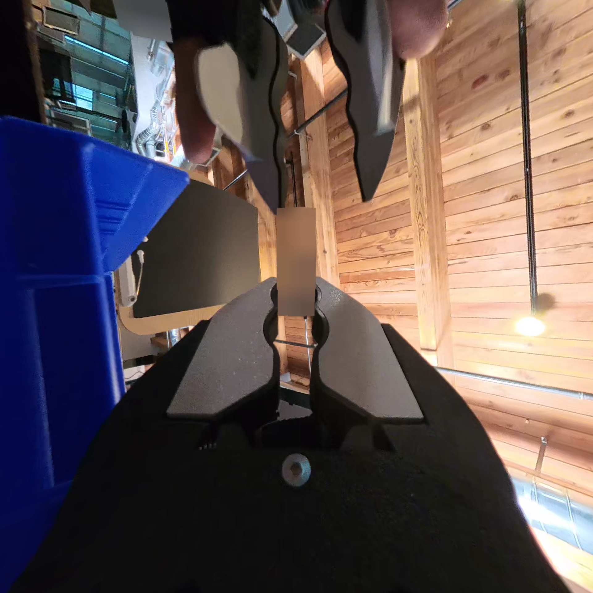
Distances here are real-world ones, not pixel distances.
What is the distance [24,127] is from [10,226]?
0.040 m

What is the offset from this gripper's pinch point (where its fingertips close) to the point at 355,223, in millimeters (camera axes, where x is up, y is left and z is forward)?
(857, -701, 2804)

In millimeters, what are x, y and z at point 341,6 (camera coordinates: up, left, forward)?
(116, -18, 100)

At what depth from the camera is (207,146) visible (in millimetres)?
120

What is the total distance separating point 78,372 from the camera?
0.096 meters

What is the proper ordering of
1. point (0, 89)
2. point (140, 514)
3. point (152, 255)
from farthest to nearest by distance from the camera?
point (152, 255) > point (0, 89) > point (140, 514)

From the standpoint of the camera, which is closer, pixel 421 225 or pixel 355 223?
pixel 421 225

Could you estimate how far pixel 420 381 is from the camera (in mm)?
74

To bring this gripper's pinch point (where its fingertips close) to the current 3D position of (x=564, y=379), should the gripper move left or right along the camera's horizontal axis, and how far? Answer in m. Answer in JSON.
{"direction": "right", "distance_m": 1.891}

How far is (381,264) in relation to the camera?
2.738 meters

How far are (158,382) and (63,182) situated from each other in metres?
0.095

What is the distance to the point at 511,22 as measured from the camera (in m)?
1.796

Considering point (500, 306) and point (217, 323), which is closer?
point (217, 323)

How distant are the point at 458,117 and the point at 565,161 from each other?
2.816ft

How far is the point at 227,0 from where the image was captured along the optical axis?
0.319 ft

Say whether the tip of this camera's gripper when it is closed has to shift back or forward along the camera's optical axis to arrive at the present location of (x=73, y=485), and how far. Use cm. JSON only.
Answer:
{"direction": "back", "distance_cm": 9.4}

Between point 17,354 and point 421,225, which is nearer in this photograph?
point 17,354

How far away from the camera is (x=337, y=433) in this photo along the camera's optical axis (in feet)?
0.249

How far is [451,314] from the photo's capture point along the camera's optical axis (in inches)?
88.54

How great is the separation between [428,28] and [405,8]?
1.2 centimetres

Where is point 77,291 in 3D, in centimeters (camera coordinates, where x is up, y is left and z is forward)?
(0.2, 8.7, 9.9)

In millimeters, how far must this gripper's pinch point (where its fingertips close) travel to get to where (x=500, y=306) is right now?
2462

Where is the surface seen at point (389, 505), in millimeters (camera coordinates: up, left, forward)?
(-38, -17, 45)

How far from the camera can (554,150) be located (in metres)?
1.699

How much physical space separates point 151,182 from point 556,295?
8.176 ft

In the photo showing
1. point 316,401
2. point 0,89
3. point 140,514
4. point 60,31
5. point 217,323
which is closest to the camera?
point 140,514

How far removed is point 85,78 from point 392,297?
22.371 ft
